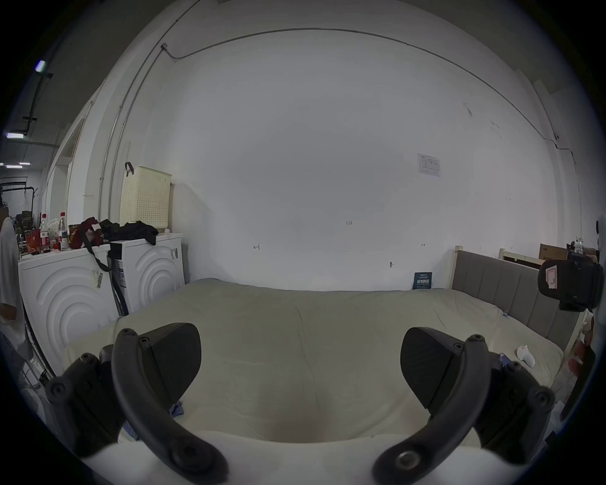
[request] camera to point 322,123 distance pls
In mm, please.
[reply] About 1131 millimetres
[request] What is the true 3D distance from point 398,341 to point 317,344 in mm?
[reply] About 321 millimetres
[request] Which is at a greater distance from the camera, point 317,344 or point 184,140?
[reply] Point 184,140
